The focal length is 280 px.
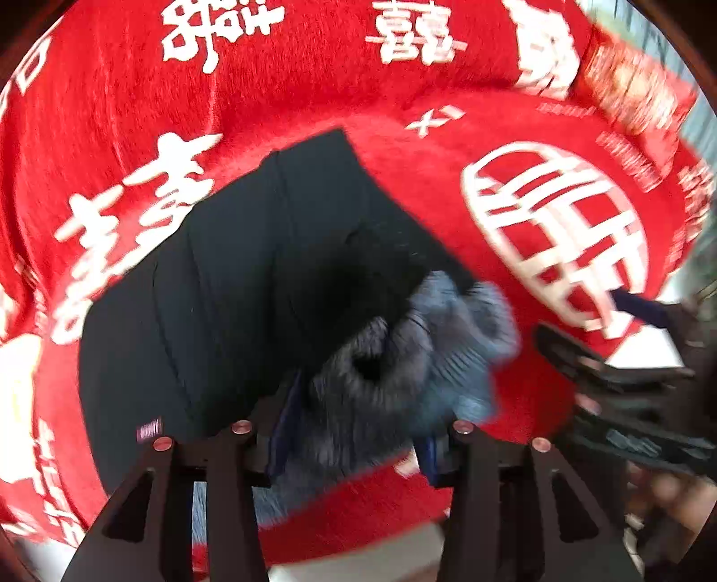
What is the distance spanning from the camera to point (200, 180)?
31.2cm

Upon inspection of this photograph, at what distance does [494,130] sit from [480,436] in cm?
44.0

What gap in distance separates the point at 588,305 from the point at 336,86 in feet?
1.483

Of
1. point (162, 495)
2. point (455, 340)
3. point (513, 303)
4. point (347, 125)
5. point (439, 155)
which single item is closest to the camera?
point (162, 495)

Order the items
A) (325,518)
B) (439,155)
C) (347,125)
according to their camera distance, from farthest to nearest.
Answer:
1. (347,125)
2. (439,155)
3. (325,518)

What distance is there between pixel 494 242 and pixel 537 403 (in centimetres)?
14.3

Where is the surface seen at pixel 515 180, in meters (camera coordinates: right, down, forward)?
(0.207, -0.158, 0.279)

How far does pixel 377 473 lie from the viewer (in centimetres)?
16.2

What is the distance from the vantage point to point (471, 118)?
13.76 inches

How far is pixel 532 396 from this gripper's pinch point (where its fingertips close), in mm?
151

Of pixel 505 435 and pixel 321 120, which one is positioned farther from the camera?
pixel 321 120

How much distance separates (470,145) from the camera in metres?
0.326

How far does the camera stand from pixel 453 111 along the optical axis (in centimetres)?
36.8

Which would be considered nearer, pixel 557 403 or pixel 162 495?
pixel 162 495

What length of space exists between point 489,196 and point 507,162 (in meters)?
0.105

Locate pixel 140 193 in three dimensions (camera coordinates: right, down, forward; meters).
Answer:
(-0.338, -0.178, 0.317)

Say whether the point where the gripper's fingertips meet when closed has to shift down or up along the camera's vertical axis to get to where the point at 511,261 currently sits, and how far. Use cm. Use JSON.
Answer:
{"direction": "up", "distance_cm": 7.3}

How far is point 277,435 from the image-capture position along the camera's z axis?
7.3 cm

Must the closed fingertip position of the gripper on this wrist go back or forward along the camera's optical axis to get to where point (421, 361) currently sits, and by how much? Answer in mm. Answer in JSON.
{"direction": "back", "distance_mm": 41}

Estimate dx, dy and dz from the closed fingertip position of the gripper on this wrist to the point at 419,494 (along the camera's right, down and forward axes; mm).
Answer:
(47, 96, 23)

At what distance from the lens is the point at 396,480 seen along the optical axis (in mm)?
159

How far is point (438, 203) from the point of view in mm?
241

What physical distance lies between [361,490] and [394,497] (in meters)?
0.023

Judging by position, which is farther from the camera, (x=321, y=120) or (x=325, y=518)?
(x=321, y=120)

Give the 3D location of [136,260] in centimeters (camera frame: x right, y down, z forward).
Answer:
(-25.5, -5.3, 25.2)

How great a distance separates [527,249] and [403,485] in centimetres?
22.8

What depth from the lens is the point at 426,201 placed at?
0.242m
